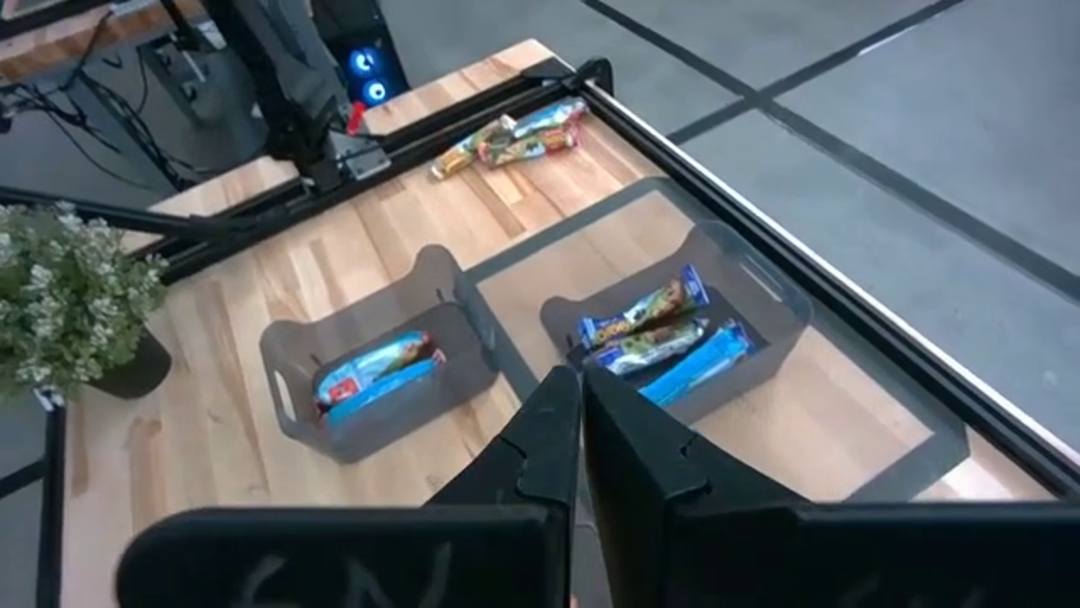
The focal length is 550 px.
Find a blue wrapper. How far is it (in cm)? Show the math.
Pixel: (680, 296)
Edge pixels: (583, 343), (701, 282)
Size in the image = sqrt((701 - 583)^2 + (343 - 282)^2) = 133 px
Physical size ≈ 13.3 cm
Distance from the camera = focal length * physical size / size in the image = 550 * 13.3 / 133 = 55.0 cm
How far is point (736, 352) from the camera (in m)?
0.49
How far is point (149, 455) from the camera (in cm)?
54.2
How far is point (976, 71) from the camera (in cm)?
200.9
